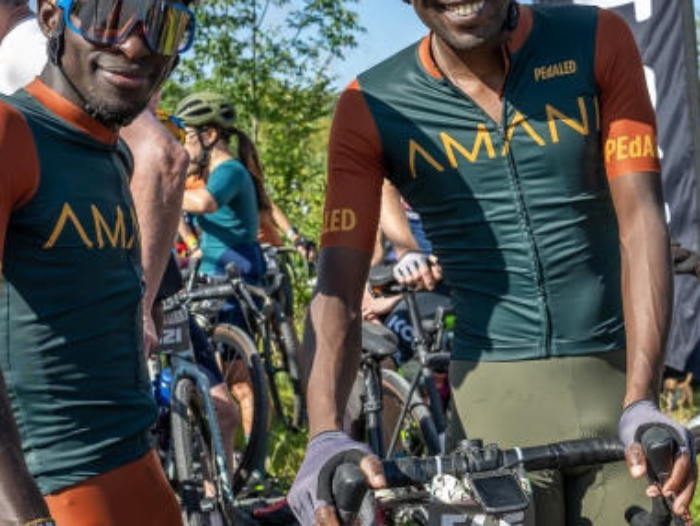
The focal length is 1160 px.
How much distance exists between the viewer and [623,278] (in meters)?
2.87

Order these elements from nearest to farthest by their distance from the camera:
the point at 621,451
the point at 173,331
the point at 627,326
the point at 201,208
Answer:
the point at 621,451 → the point at 627,326 → the point at 173,331 → the point at 201,208

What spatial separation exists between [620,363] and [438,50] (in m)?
0.94

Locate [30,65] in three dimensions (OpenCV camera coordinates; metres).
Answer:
(-0.91, -0.57, 3.59)

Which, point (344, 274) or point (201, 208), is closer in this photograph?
point (344, 274)

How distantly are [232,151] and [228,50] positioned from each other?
302cm

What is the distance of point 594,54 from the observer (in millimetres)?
2926

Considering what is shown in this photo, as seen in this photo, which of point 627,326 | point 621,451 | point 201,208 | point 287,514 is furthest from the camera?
point 201,208

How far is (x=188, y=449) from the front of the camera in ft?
17.7

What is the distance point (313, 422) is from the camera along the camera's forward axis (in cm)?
277

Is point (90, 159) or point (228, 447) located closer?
point (90, 159)

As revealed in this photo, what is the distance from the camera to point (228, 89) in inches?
449

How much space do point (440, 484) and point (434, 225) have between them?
31.3 inches

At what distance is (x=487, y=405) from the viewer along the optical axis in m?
2.94

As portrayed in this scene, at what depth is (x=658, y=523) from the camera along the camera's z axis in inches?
97.3

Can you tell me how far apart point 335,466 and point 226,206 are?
245 inches

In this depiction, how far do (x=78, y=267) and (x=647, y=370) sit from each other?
129 centimetres

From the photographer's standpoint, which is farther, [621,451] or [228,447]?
[228,447]

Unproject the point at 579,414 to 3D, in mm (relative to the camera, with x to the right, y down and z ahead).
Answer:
(572, 381, 2854)

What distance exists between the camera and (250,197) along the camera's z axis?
28.1 feet

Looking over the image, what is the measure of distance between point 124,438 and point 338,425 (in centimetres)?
47

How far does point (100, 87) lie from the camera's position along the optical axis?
8.67ft

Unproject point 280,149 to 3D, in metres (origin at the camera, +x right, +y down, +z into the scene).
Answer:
(-0.66, -1.12, 11.74)
